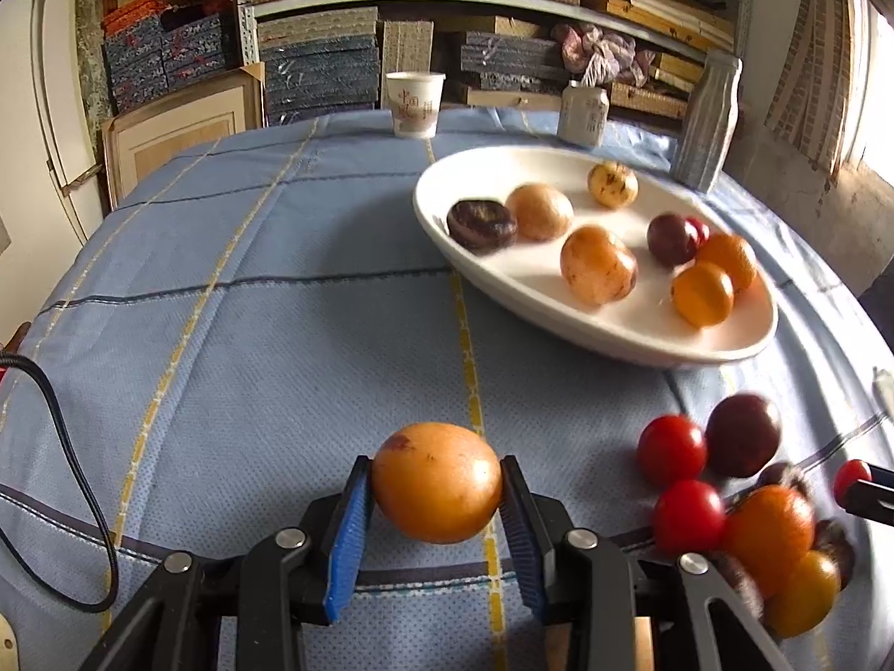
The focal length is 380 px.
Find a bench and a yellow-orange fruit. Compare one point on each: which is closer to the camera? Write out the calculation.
Bench: pixel (254, 337), depth ≈ 18.5 cm
Yellow-orange fruit: pixel (437, 492), depth ≈ 10.0 cm
Comparison: 10.0 < 18.5
Closer to the camera: yellow-orange fruit
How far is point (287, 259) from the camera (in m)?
0.229
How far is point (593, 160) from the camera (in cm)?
29.1
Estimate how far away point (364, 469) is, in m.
0.110
